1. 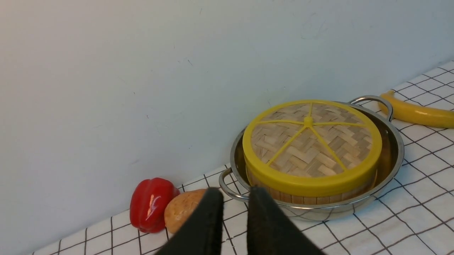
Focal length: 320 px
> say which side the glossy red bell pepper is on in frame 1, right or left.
Left
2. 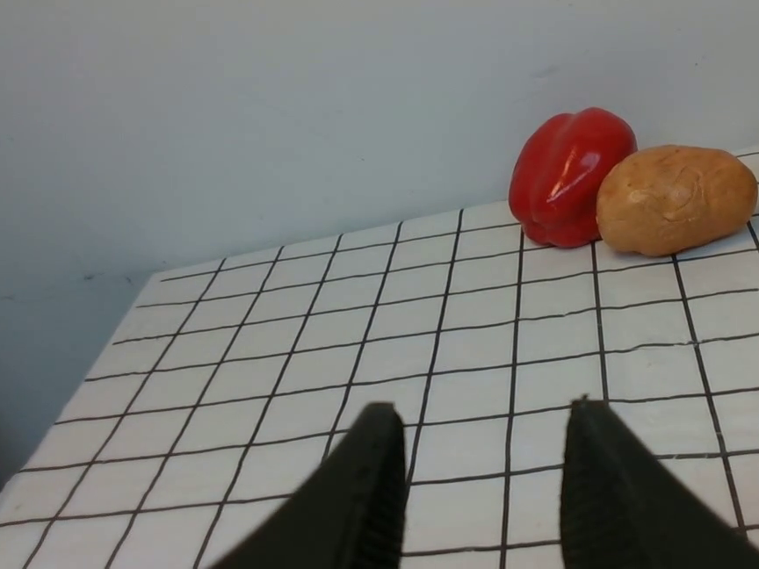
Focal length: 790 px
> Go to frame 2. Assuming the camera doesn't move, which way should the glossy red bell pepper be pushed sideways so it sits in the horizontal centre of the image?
Left
